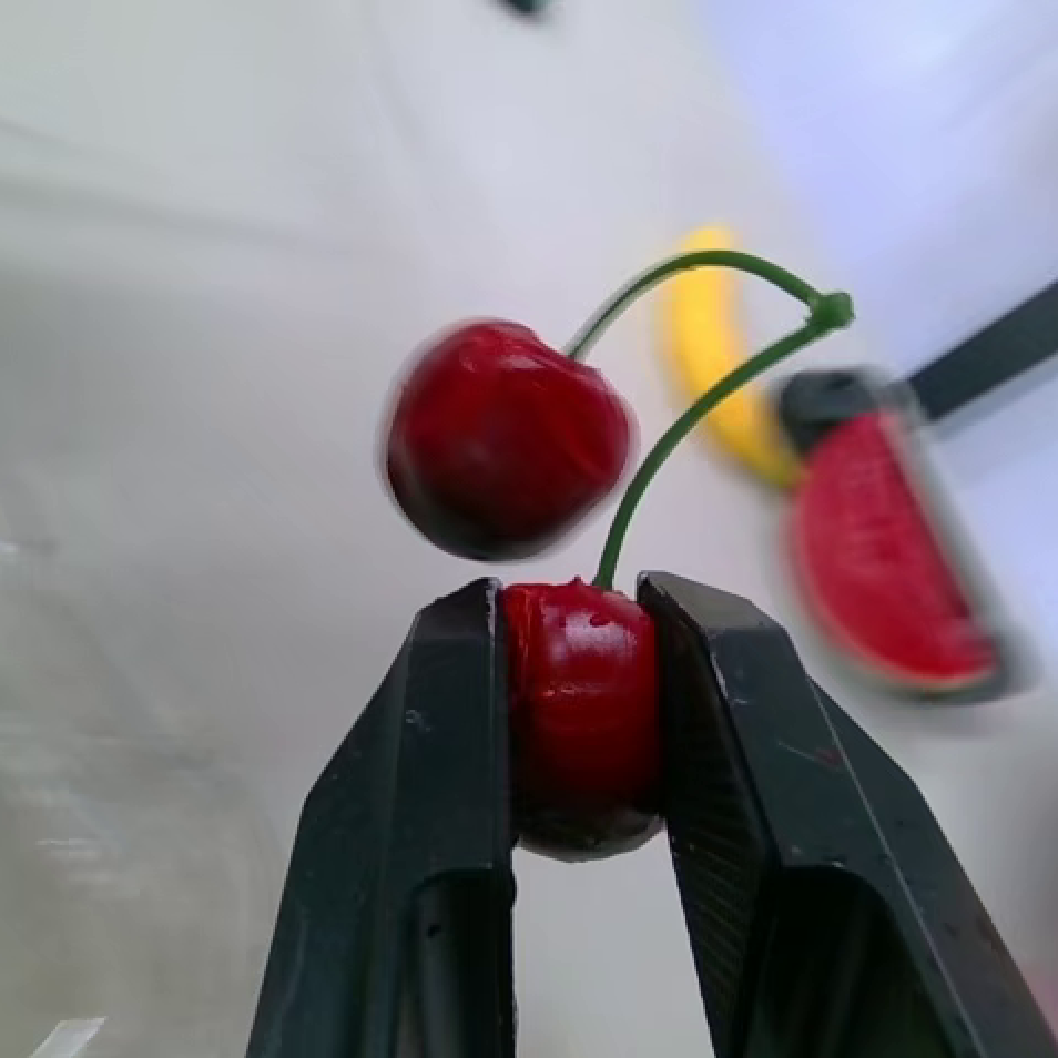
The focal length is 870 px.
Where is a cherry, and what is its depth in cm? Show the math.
Pixel: (511, 433)
Endpoints: (440, 547), (557, 353)
Apparent size = sqrt((557 - 440)^2 + (547 - 353)^2) = 227 px
Real size ≈ 2.5 cm
Distance from the camera = focal length * real size / apparent size = 870 * 2.5 / 227 = 9.6 cm
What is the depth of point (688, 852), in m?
0.075
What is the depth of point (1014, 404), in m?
0.710
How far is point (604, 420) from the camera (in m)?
0.093
